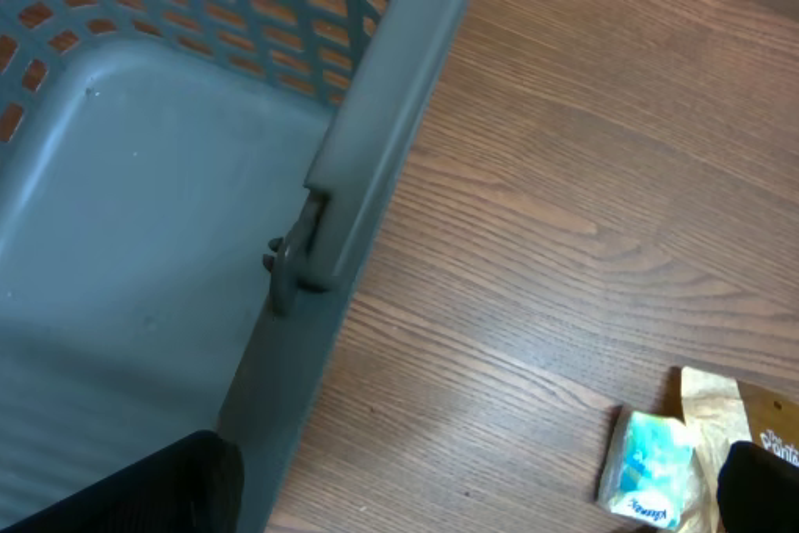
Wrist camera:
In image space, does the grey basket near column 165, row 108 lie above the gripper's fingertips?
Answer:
yes
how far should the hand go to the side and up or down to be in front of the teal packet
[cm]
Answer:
11.8 centimetres to the right and 20.1 centimetres down
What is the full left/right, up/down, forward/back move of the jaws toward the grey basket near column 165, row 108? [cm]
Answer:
21.4 centimetres to the left, 2.7 centimetres up and 29.5 centimetres forward
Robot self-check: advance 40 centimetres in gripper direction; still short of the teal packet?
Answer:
no
